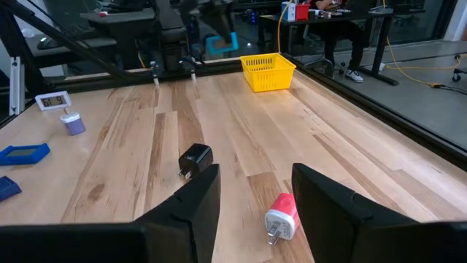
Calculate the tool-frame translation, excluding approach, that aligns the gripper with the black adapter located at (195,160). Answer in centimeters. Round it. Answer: Left by 7 centimeters, then down by 9 centimeters
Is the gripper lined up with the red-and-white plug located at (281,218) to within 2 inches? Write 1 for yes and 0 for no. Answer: 0
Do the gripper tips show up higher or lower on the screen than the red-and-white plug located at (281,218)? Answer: Higher
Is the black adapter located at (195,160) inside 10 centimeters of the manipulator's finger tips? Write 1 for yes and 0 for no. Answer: 0
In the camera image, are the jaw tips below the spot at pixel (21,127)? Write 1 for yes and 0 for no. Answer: 1
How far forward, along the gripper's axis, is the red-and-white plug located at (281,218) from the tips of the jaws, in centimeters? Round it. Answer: About 8 centimeters
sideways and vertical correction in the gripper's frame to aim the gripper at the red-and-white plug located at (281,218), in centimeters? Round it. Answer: Right by 3 centimeters, then down by 10 centimeters
